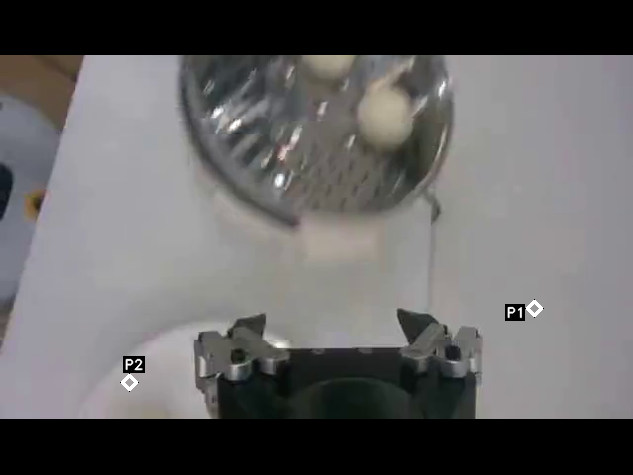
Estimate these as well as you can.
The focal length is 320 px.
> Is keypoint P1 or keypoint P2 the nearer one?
Keypoint P2, I think.
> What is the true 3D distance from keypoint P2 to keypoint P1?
About 72.7 cm, straight-line.
